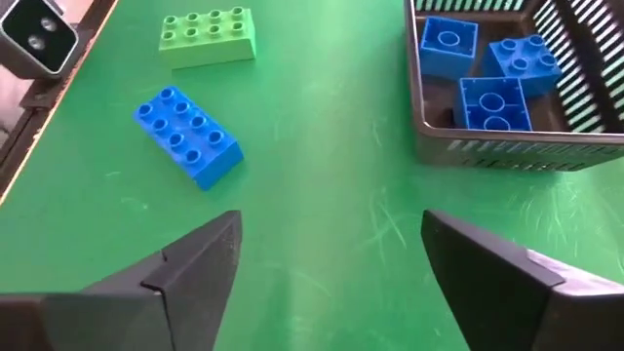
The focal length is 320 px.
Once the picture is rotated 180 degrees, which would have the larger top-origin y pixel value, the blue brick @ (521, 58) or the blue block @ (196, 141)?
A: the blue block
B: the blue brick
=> B: the blue brick
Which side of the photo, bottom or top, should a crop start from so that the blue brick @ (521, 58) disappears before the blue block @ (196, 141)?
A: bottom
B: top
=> B: top
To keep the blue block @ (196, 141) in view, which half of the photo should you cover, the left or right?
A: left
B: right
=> B: right
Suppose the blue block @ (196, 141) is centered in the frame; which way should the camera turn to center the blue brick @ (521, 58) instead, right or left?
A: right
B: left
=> A: right
